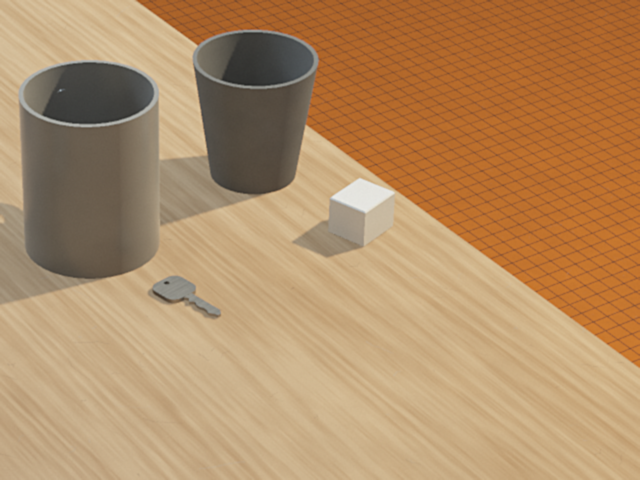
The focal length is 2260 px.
The mug at (90, 168) — depth? -> 1.44 m
the depth at the cup at (254, 116)? -> 1.53 m
Compute the depth of the key at (182, 292) in camera coordinates. -> 1.46 m
What depth does the camera see the spot at (4, 105) at? -> 1.67 m
Relative to the camera, is the spot at (33, 455) nearer than the spot at (550, 7)? (yes/no) -> Yes
Looking at this photo, would you say the spot at (580, 195) is nearer to the camera than the block at (361, 212)? (yes/no) -> No
Calculate the distance from the mug at (90, 168) to the block at (361, 212). -> 0.19 m
